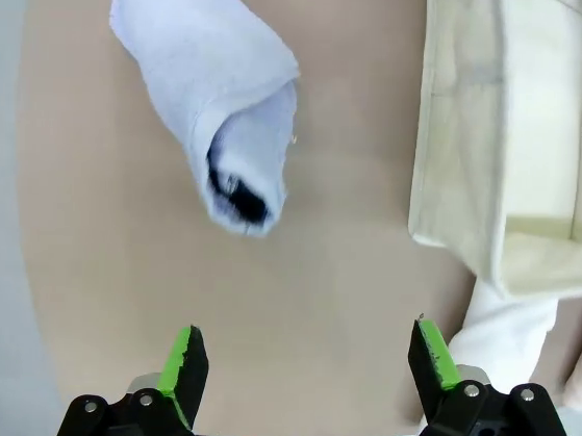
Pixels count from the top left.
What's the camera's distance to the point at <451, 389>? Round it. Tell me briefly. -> Somewhere near 4 in.
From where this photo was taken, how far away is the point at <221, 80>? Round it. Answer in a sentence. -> I'd say 6 in.
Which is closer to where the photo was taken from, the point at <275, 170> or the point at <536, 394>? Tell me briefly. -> Looks like the point at <536, 394>.
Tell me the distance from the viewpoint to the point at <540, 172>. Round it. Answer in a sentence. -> I'd say 13 in.
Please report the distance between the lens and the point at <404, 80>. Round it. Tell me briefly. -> 12 in.
